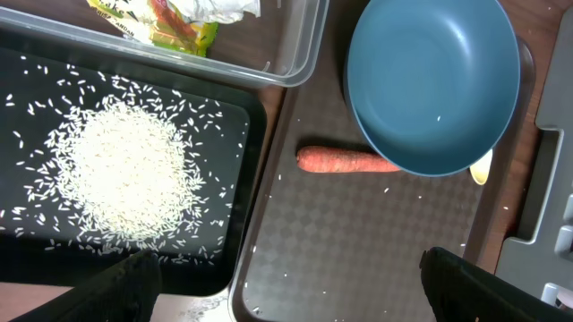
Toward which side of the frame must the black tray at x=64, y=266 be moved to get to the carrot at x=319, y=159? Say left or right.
right
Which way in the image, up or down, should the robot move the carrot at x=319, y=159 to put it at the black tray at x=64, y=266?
down
